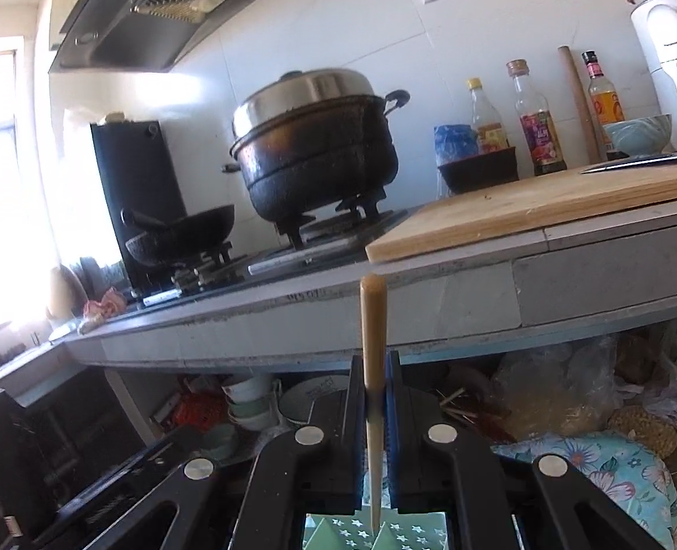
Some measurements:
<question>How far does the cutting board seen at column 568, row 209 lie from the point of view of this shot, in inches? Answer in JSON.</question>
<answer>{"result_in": 9.7}</answer>
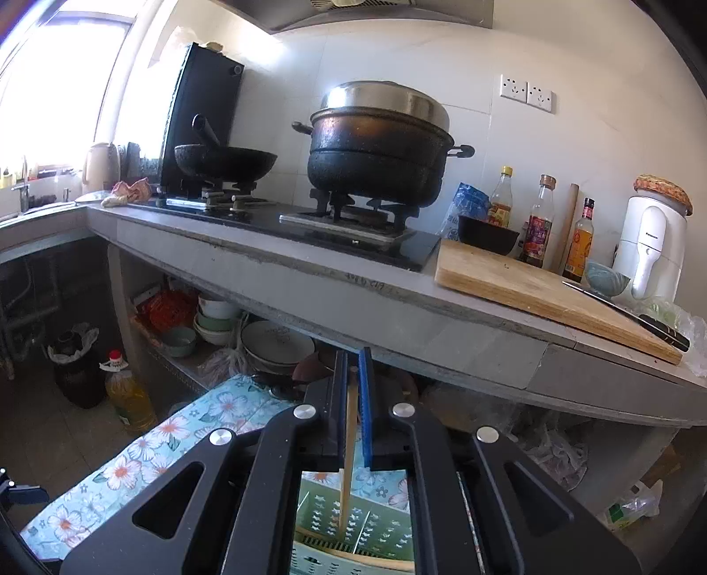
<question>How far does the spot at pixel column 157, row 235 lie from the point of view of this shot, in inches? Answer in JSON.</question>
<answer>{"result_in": 15.0}</answer>
